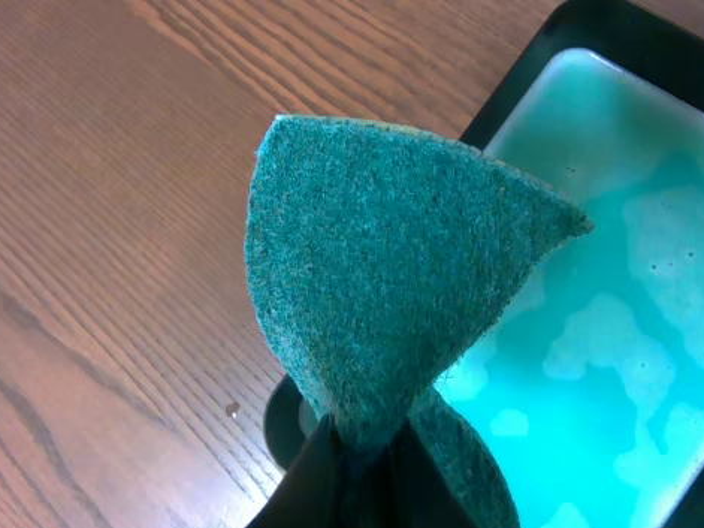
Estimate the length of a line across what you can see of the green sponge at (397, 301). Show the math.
Real span ≈ 5.7 cm
Edges: (362, 447), (438, 136)
Apparent span = √((438 − 362)² + (447 − 136)²) = 320 px
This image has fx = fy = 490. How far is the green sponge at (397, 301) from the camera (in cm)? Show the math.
Distance from the camera = focal length × real span ÷ apparent span = 490 × 5.7 ÷ 320 = 8.7 cm
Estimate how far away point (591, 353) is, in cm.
24.1
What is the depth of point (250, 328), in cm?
27.4
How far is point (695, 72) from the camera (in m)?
0.23
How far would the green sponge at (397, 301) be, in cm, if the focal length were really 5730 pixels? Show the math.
Distance from the camera = focal length × real span ÷ apparent span = 5730 × 5.7 ÷ 320 = 102.1 cm
